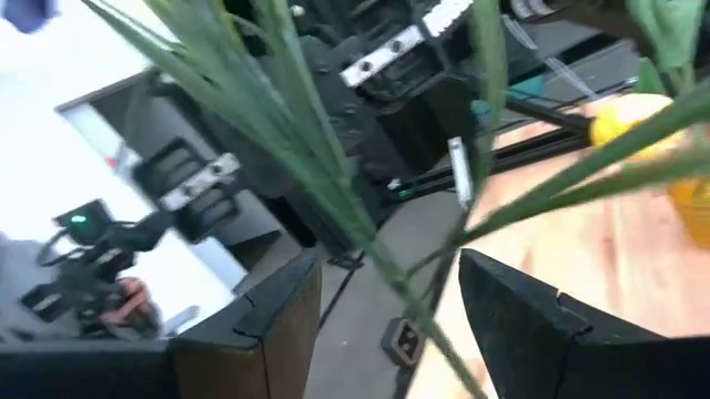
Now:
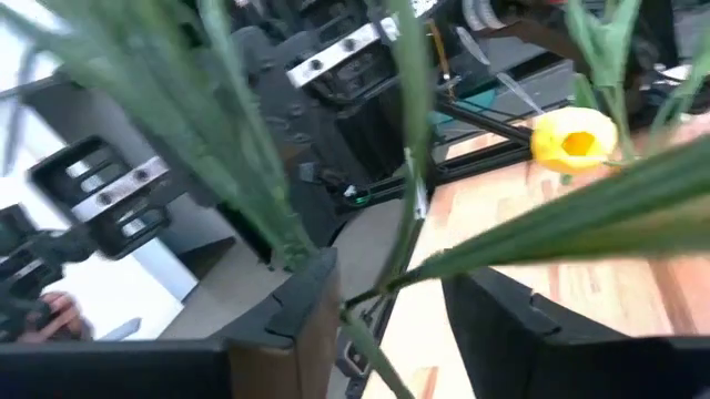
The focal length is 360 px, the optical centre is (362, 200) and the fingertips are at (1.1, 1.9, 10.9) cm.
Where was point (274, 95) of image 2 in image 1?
[329, 96]
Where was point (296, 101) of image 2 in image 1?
[349, 100]
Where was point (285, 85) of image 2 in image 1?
[339, 86]
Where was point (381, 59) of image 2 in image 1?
[426, 58]
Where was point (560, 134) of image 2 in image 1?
[623, 122]
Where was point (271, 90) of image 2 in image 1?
[327, 91]
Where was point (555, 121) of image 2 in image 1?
[613, 107]
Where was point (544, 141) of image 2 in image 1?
[604, 129]
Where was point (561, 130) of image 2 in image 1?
[623, 118]
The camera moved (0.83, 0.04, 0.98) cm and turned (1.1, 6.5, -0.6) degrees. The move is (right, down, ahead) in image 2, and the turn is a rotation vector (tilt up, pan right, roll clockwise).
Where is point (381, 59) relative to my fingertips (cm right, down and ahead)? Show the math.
In image 1: (426, 58)
Lens distortion: small, but the parallax is too slight for a reliable depth
Estimated depth ≈ 18.7 cm
Right of the camera = (x − centre x) × depth ÷ focal length = (381 − 362) × 18.7 ÷ 360 = 1.0 cm
Down from the camera = (y − centre y) × depth ÷ focal length = (59 − 200) × 18.7 ÷ 360 = -7.3 cm
From the fingertips = (right, down, depth) − fingertips = (1.0, -7.3, 18.7) − (1.1, 1.9, 10.9) = (-0.1, -9.2, 7.8) cm
Would the fingertips close on that exact spot? no
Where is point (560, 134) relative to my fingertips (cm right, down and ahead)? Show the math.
In image 1: (623, 122)
Lens distortion: small
With the camera's turn undone = (623, 122) rotated by (-1.1, -6.5, 0.6) degrees = (565, 137)
Disparity in x = 565 − 560 = 5 px, too small to triangulate
Estimated depth ≈ 15.9 cm
Right of the camera = (x − centre x) × depth ÷ focal length = (560 − 362) × 15.9 ÷ 360 = 8.7 cm
Down from the camera = (y − centre y) × depth ÷ focal length = (134 − 200) × 15.9 ÷ 360 = -2.9 cm
From the fingertips = (right, down, depth) − fingertips = (8.7, -2.9, 15.9) − (1.1, 1.9, 10.9) = (7.6, -4.8, 5.0) cm
Would the fingertips close on that exact spot? no
